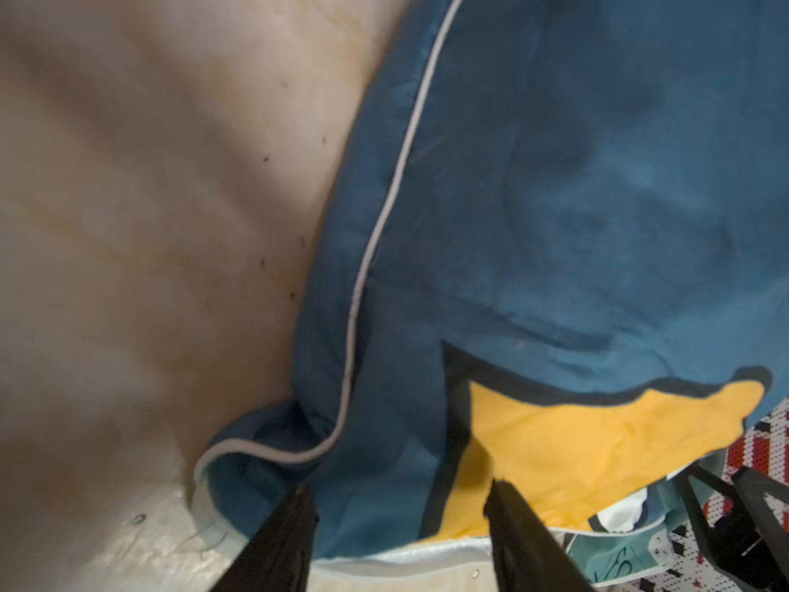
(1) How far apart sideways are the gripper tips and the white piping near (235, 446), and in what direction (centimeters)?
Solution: left by 5.0 cm
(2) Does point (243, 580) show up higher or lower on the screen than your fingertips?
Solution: lower
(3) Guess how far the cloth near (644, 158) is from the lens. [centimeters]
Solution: 8.5 cm
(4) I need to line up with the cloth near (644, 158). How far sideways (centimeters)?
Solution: right by 6.1 cm
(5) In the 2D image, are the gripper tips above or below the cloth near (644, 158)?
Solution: below
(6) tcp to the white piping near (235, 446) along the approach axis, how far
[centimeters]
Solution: 1.5 cm
